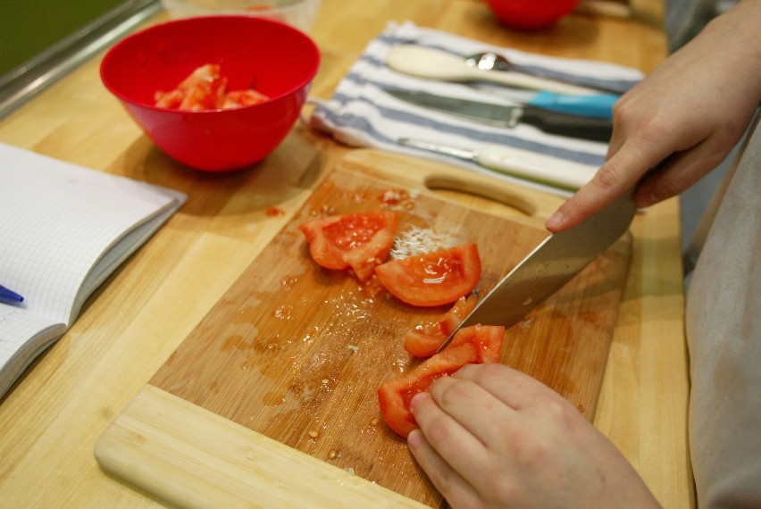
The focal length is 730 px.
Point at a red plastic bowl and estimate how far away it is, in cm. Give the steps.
Position in the image: (243, 70)
Edge pixels: (104, 82), (309, 86)
Size in the image = √((309 − 104)² + (86 − 82)²) = 205 px
Real size ≈ 18.2 cm
Depth = focal length × real size / size in the image = 730 × 18.2 / 205 = 64.8 cm
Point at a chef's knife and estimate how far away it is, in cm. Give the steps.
Position in the image: (512, 115)
Edge pixels: (387, 90), (610, 131)
Size in the image = √((610 − 387)² + (131 − 90)²) = 227 px
Real size ≈ 22.4 cm
Depth = focal length × real size / size in the image = 730 × 22.4 / 227 = 72.0 cm
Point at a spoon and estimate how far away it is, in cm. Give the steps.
Position in the image: (464, 71)
Edge pixels: (386, 57), (595, 93)
Size in the image = √((595 − 386)² + (93 − 57)²) = 212 px
Real size ≈ 22.3 cm
Depth = focal length × real size / size in the image = 730 × 22.3 / 212 = 76.8 cm
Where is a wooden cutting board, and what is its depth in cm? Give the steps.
Position in the image: (338, 354)
Edge pixels: (106, 468), (624, 236)
Size in the image = √((624 − 106)² + (468 − 236)²) = 568 px
Real size ≈ 39.2 cm
Depth = focal length × real size / size in the image = 730 × 39.2 / 568 = 50.4 cm
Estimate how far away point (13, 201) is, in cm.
55.0
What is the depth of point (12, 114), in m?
0.68
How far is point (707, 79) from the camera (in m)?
0.53
